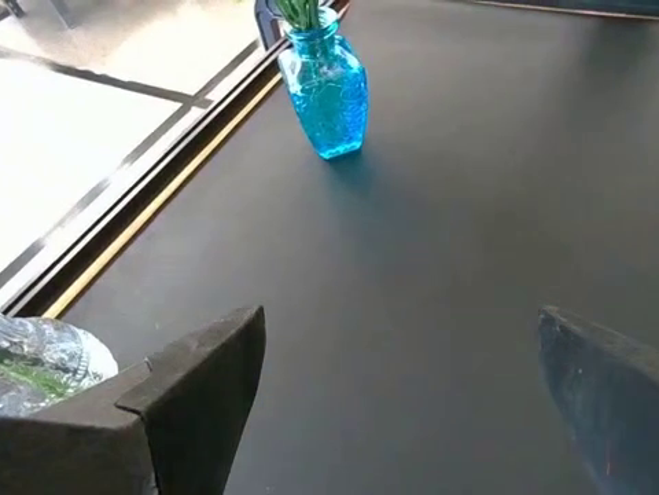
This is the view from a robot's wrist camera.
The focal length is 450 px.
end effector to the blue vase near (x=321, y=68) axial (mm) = 311
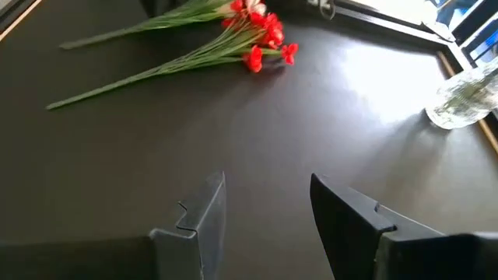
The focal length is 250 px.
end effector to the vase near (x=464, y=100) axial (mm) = 265
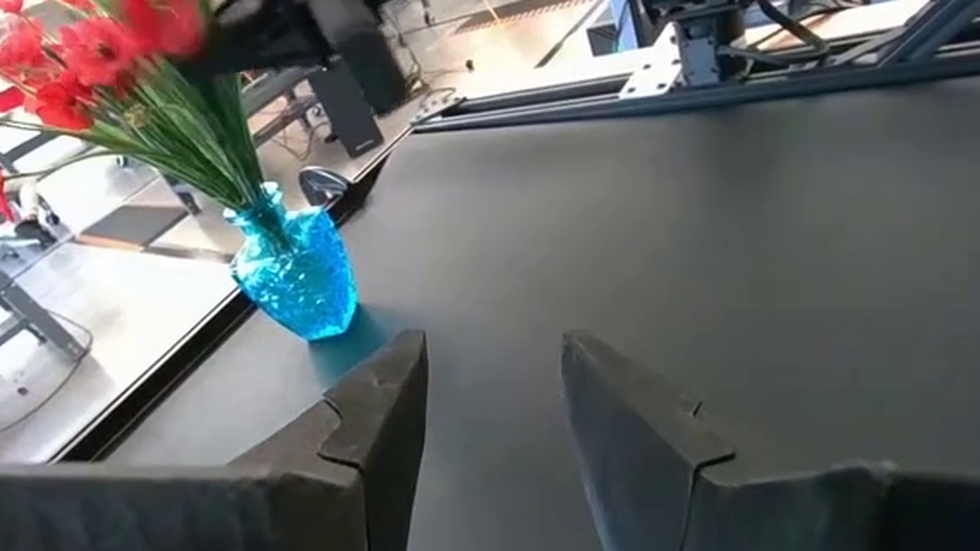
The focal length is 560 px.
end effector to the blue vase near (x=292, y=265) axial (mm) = 290
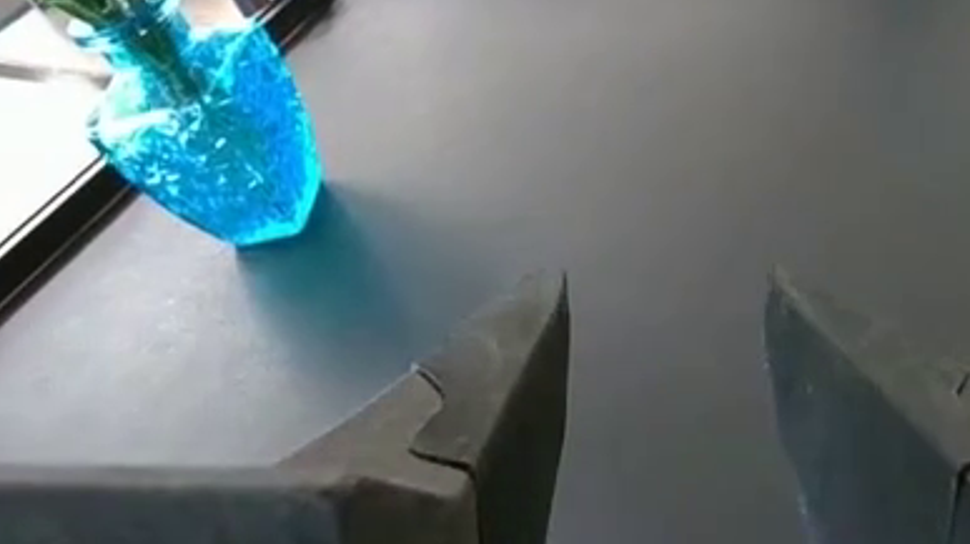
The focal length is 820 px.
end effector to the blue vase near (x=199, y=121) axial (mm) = 233
